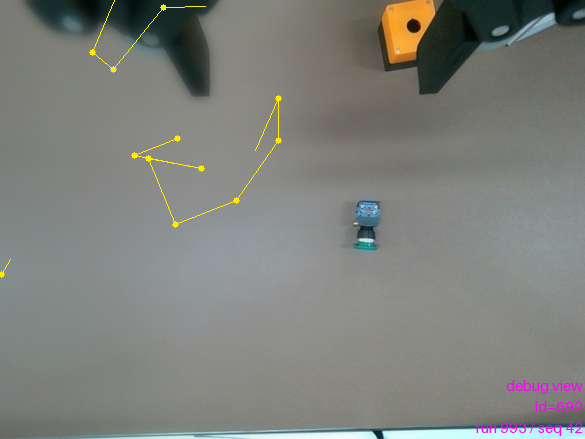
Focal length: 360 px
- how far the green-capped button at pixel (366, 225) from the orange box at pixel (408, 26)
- 12.4 inches
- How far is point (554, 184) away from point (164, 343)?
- 28.0 inches
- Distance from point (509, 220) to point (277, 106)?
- 17.2 inches
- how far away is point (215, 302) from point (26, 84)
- 19.9 inches
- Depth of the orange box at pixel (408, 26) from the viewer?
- 21.5 inches
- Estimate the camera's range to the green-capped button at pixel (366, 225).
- 22.4 inches
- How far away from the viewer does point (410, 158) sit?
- 23.5 inches
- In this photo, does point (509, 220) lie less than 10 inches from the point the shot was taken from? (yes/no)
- No
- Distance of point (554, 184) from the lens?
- 23.2 inches
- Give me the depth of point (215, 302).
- 23.5 inches
